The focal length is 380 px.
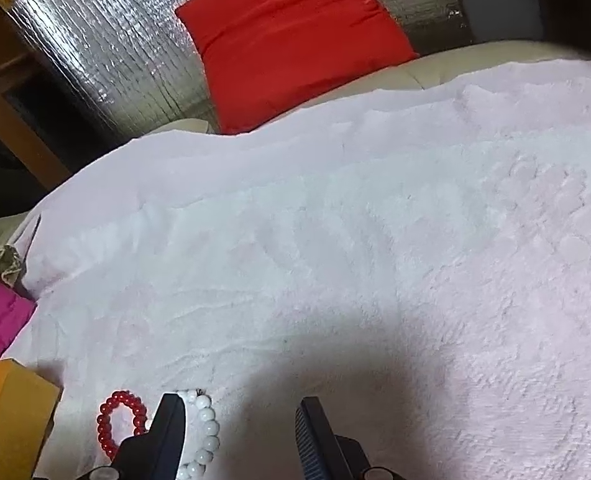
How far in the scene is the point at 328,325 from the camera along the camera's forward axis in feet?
0.75

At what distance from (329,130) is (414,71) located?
0.711 feet

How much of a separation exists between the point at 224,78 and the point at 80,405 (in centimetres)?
64.9

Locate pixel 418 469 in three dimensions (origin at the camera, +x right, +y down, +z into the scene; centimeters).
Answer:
(6.0, 10.0, 14.4)

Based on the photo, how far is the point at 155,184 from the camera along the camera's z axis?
0.53 metres

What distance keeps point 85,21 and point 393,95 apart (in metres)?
0.83

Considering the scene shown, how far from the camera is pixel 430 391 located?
171 mm

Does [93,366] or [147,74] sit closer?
[93,366]

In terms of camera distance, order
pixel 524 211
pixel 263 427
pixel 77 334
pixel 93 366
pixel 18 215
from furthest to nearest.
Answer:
pixel 18 215
pixel 77 334
pixel 93 366
pixel 524 211
pixel 263 427

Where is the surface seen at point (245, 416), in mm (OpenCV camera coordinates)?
(-27, 102, 204)

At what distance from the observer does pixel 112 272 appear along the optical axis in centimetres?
46.6

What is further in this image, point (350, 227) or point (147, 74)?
point (147, 74)

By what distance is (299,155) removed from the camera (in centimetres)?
42.4

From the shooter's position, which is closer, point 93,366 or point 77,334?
point 93,366

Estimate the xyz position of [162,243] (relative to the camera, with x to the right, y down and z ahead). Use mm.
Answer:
(-154, 2, 428)

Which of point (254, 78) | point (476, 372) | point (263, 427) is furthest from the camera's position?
point (254, 78)

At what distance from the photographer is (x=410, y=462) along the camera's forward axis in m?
0.15

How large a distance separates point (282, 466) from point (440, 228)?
0.18m

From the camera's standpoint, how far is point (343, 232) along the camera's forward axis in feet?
0.94

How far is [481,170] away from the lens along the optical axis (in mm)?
270

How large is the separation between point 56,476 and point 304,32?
76.5 centimetres

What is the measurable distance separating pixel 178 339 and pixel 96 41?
0.92m

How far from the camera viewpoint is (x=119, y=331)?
0.34m
